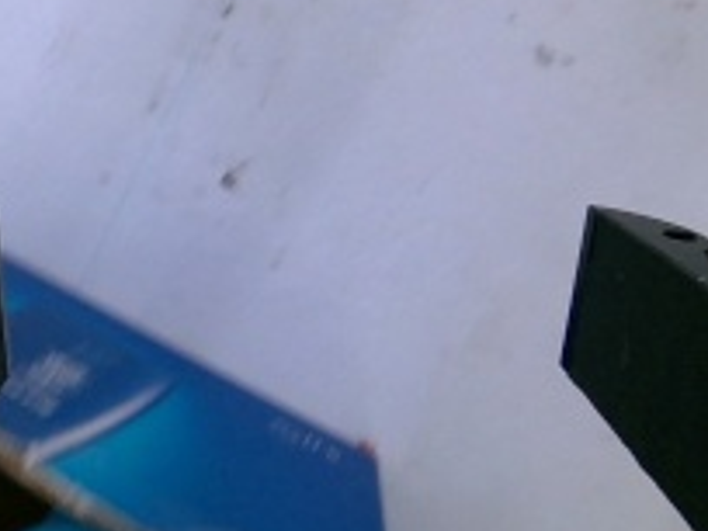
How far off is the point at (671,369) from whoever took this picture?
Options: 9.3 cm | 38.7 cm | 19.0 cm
9.3 cm
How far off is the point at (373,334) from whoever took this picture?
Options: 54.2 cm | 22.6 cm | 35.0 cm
35.0 cm
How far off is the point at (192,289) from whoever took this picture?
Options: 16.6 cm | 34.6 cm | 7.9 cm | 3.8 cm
34.6 cm
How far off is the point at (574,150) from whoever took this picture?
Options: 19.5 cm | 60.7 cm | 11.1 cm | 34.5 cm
34.5 cm
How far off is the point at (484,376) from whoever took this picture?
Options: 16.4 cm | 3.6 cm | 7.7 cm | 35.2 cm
35.2 cm
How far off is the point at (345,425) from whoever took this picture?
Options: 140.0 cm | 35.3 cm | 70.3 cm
35.3 cm
